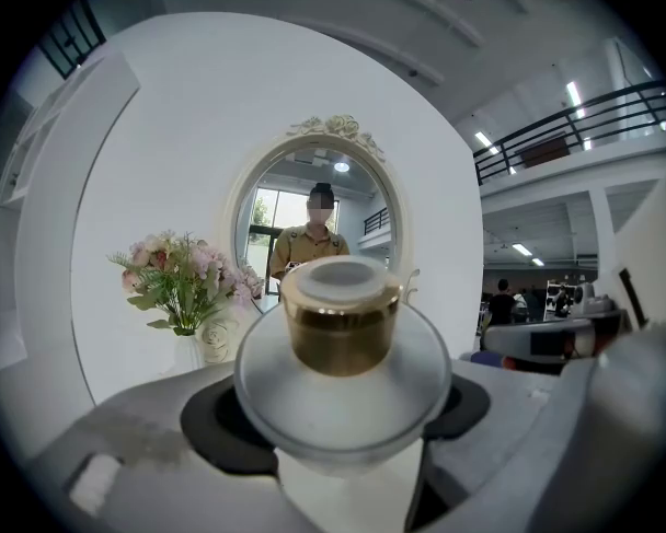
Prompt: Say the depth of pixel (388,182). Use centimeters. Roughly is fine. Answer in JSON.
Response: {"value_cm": 46}

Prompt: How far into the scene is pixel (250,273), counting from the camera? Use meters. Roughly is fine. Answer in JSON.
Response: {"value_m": 0.40}

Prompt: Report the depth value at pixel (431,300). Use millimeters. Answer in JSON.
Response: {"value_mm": 527}

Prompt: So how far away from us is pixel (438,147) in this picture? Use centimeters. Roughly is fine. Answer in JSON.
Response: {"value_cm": 58}

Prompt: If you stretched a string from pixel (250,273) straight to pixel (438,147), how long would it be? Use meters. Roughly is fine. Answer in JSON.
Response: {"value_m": 0.91}

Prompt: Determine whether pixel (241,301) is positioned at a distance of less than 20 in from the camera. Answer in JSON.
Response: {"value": true}

